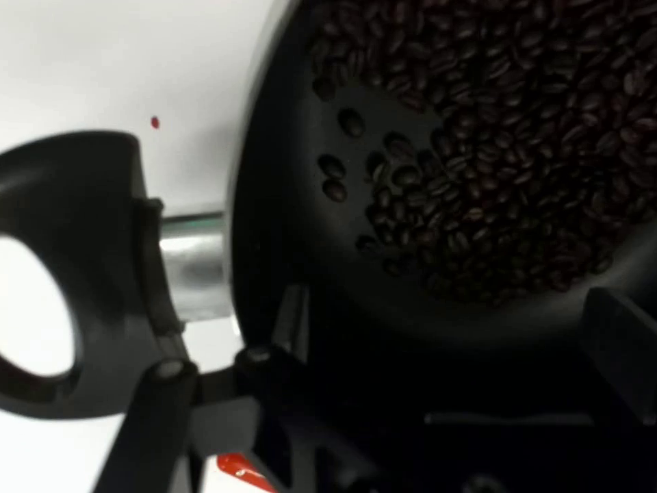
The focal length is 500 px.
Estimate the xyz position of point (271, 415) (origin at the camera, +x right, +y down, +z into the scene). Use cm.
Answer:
(-1.2, 3.6, 10.6)

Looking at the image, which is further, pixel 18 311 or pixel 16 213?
pixel 18 311

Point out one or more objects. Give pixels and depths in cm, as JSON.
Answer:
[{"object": "loop handle", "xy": [102, 274], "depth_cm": 12.7}]

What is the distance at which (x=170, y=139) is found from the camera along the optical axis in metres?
0.21

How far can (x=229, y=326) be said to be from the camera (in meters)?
0.27

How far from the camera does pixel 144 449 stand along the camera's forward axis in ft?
0.28

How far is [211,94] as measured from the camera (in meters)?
0.20

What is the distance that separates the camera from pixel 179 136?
8.31 inches

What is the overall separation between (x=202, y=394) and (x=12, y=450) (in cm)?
25.2

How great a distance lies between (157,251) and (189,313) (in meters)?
0.02

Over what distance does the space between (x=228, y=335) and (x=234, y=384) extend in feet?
0.54

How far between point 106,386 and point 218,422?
0.153ft

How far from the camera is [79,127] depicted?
0.675 ft

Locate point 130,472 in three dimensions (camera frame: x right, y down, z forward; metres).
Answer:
(-0.032, 0.036, 0.082)

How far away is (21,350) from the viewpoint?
0.26 meters

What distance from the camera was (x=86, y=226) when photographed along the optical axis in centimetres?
12.3

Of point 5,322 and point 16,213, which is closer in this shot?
point 16,213

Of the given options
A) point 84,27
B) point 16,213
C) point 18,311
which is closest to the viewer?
point 16,213
